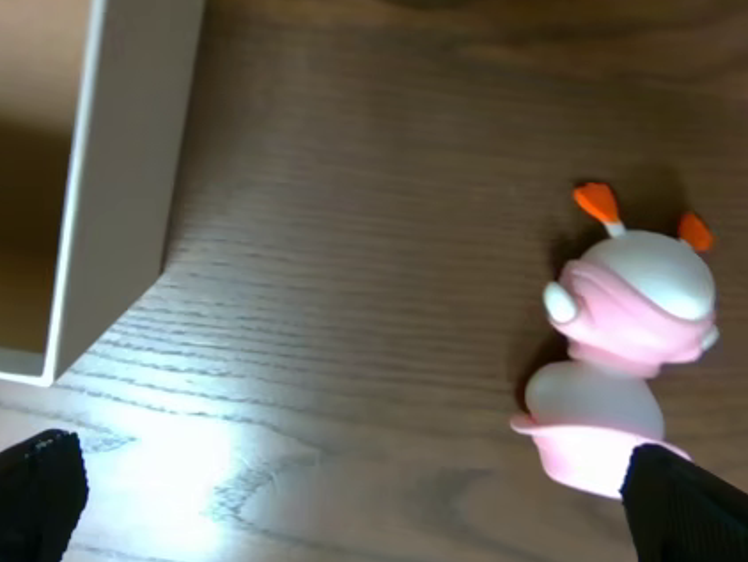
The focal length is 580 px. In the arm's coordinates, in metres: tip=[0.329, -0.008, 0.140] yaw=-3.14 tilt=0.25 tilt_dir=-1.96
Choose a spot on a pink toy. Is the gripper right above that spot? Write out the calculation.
Pink toy: at (621, 337)
Where the gripper would land: (315, 285)
Gap right in the image ≈ 0.113 m
Gap up in the image ≈ -0.012 m
Image right, in the arm's axes = (cos(yaw), sin(yaw)) = (cos(-3.14), sin(-3.14)) = (-1.000, -0.002)
Image up, in the arm's axes = (-sin(yaw), cos(yaw)) = (0.002, -1.000)
Move = gap right × image right + gap up × image up = 0.113 × (-1.000, -0.002) + (-0.012) × (0.002, -1.000) = (-0.113, 0.012) m
Target = tip + move = (0.329, -0.008) + (-0.113, 0.012) = (0.216, 0.004) m
Length of the move = √((-0.113)² + 0.012²) = 0.114 m
Lined up (within 0.02 m)? 0.114 ≥ 0.02, so no
